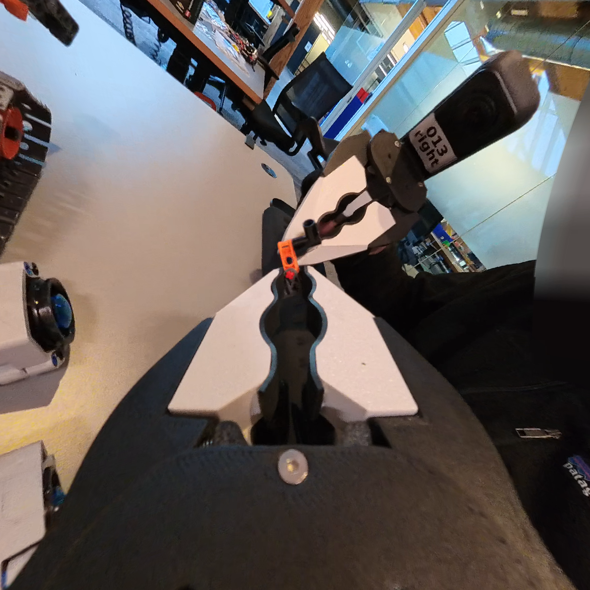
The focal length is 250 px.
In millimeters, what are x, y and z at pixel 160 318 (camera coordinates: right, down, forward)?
(-93, 17, 172)

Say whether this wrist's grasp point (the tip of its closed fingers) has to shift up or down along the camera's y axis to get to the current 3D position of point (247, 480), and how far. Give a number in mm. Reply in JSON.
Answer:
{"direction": "down", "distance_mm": 51}

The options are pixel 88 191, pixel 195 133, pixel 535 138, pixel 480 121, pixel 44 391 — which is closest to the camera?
pixel 44 391

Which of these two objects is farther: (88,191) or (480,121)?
(88,191)

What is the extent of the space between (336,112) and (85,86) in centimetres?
499.7

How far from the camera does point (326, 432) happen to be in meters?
0.186

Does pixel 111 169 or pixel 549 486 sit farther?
pixel 111 169

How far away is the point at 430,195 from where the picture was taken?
268.3 cm

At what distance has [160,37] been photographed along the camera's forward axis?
4.746 ft

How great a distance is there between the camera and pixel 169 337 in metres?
0.169

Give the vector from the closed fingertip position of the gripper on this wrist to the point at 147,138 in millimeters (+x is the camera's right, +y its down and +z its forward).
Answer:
(-164, -158, 122)

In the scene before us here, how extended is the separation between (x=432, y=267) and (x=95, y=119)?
3.233 meters

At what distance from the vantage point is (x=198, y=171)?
0.305m

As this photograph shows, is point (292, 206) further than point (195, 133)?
Yes

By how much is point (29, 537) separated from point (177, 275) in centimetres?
15.8

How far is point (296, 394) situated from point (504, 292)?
0.932 ft

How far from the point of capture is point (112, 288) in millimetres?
162

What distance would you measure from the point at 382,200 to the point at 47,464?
9.75 inches

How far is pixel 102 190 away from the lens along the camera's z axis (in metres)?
0.198

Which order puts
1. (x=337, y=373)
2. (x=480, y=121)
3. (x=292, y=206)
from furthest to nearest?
(x=292, y=206), (x=480, y=121), (x=337, y=373)

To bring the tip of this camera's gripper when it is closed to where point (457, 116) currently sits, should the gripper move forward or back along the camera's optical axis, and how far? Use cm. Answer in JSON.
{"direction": "forward", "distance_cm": 2.1}

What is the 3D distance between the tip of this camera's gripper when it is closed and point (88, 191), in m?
0.175

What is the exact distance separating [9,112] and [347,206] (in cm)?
22.7

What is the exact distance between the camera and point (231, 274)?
244mm

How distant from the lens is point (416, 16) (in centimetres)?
351.4

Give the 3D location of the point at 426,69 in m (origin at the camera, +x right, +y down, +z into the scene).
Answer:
(1.681, -2.867, 3.153)

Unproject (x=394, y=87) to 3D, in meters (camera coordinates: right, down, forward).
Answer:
(1.369, -2.855, 3.399)
